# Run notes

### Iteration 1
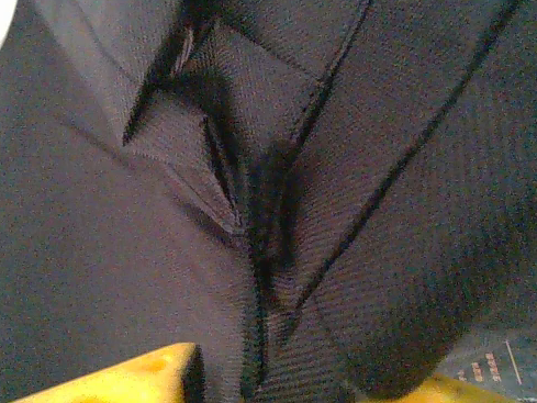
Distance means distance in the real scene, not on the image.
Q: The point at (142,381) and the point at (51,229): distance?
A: It comes to 166 millimetres.
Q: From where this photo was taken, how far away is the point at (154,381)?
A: Approximately 73 millimetres.
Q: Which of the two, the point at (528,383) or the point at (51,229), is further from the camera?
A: Probably the point at (51,229).

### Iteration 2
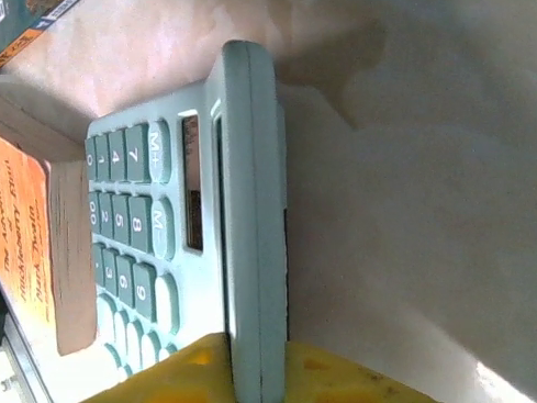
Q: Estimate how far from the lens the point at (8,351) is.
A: The camera is 344 millimetres from the point at (8,351).
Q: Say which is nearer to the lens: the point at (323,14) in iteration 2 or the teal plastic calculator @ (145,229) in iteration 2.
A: The point at (323,14) in iteration 2 is closer to the camera.
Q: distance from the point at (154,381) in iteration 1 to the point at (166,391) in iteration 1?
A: Roughly 3 millimetres in a straight line.
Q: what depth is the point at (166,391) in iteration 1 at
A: Its depth is about 71 millimetres.
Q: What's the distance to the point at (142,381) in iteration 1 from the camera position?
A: 73 millimetres or so.
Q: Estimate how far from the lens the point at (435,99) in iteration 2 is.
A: Maybe 96 millimetres.
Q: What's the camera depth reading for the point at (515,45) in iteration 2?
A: 84 millimetres.
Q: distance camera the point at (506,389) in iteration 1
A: It's about 188 millimetres away.
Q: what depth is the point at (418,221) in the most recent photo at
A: It's roughly 102 millimetres from the lens.
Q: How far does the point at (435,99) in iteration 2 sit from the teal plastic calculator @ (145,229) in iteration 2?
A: About 89 millimetres.
